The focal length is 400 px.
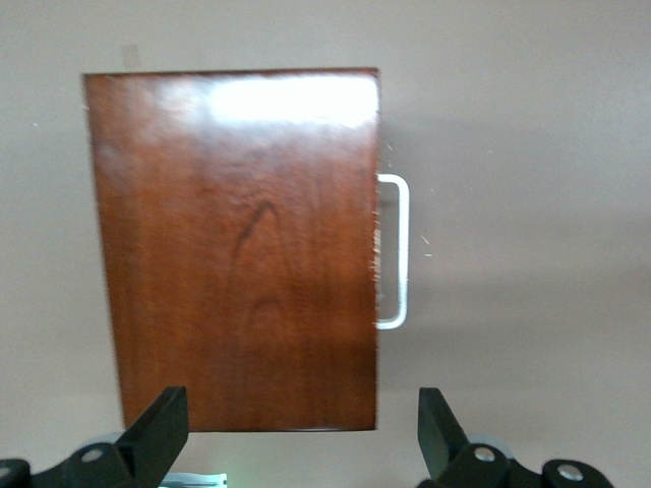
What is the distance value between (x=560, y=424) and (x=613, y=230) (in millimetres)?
311

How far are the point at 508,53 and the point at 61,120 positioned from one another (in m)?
0.62

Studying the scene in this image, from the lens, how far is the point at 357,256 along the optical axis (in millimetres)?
361

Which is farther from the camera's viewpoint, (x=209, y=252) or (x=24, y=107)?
(x=24, y=107)

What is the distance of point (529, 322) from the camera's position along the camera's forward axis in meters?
0.59

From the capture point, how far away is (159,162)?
35.0cm

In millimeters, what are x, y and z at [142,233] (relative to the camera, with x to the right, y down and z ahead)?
(-171, -14, 361)

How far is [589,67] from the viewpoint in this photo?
523 millimetres

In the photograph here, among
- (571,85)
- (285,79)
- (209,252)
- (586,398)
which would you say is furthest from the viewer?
(586,398)

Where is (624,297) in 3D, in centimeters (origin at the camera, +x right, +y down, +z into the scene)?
(43.5, 7.2, 57.6)

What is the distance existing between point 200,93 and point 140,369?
26.9 cm

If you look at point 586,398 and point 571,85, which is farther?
point 586,398

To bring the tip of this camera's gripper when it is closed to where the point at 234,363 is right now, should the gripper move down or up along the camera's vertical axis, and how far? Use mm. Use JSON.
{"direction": "down", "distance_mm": 50}

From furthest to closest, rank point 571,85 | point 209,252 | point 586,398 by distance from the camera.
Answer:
point 586,398
point 571,85
point 209,252

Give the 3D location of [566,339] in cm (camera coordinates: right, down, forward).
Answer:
(35.8, 13.7, 58.9)

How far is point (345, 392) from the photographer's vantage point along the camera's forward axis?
15.19 inches

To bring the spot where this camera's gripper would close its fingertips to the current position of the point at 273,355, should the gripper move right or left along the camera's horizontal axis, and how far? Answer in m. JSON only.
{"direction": "left", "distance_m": 0.043}

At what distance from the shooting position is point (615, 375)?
1.959 feet

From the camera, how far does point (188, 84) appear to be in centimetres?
33.9

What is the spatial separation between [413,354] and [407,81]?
39.3 cm

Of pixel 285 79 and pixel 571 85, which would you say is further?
pixel 571 85

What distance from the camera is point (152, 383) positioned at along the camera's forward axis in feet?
1.27

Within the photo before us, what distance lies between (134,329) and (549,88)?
0.59 metres

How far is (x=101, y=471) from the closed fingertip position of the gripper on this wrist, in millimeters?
80

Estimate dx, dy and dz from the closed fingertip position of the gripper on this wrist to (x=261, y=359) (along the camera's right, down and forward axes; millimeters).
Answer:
(-54, 45, 217)

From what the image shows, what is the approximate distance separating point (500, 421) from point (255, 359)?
44.5 cm

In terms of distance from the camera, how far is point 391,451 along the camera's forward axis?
627mm
